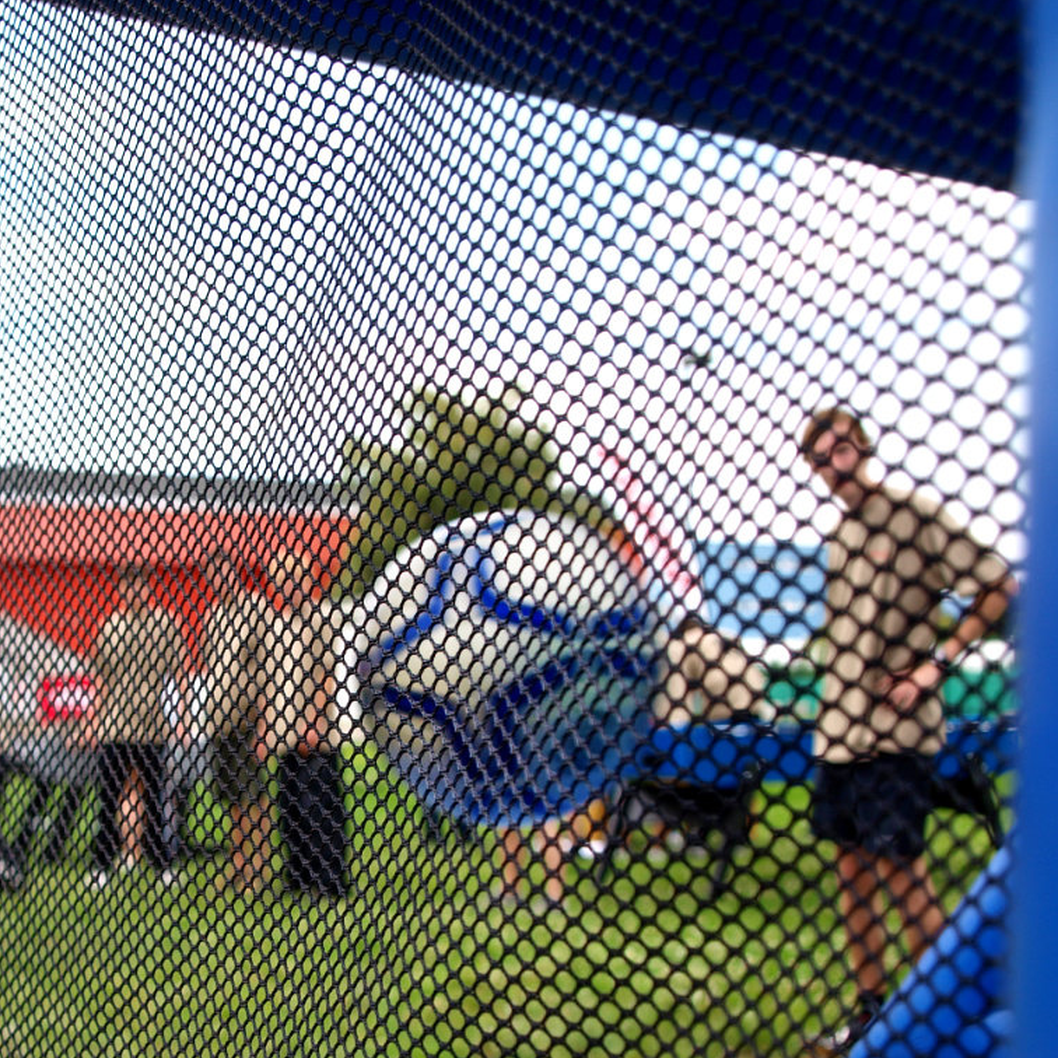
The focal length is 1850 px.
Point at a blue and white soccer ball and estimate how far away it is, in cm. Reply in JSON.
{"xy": [508, 666], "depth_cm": 129.8}
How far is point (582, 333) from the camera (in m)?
1.239
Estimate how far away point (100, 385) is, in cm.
168.1
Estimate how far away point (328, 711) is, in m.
1.438
